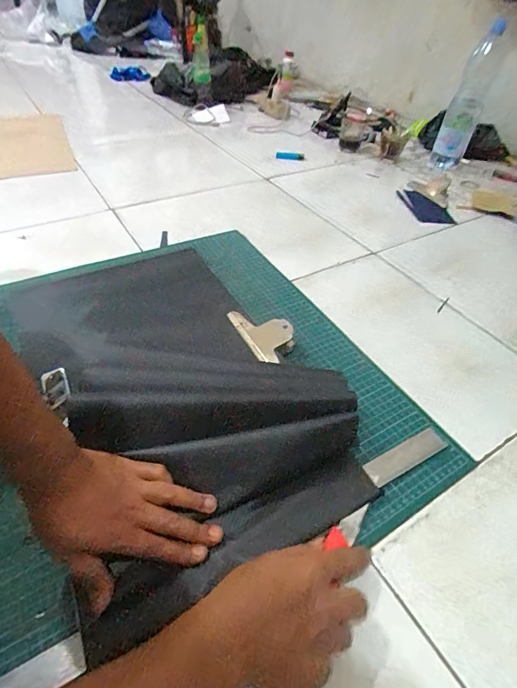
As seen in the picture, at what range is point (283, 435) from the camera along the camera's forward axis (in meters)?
0.404

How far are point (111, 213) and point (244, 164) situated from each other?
440 millimetres

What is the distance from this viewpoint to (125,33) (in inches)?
75.55

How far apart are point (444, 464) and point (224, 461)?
25.7 cm

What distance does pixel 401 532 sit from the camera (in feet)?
1.329

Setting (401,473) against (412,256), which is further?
(412,256)

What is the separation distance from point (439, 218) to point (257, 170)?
49.0 centimetres

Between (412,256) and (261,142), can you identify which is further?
(261,142)

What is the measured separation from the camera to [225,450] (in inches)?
15.94

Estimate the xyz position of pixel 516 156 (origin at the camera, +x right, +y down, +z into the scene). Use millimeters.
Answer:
(810, -589, 1215)

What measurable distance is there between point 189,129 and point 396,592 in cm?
136.7

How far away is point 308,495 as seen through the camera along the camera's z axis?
40.3 centimetres

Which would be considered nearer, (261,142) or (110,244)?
(110,244)

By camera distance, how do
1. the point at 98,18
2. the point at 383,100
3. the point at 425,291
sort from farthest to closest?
the point at 98,18
the point at 383,100
the point at 425,291

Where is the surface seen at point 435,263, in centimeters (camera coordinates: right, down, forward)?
(34.6, -15.7, 76.1)

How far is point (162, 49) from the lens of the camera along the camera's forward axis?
1.833 m

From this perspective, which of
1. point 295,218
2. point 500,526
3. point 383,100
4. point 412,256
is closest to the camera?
point 500,526

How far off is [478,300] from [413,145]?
0.820 m

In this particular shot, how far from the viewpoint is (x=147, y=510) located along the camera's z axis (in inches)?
14.33

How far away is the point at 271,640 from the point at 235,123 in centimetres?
139.9

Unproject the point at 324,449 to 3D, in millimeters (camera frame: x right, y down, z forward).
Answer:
(69, 109, 410)

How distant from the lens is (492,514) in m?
0.422

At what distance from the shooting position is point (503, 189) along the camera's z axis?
3.501ft
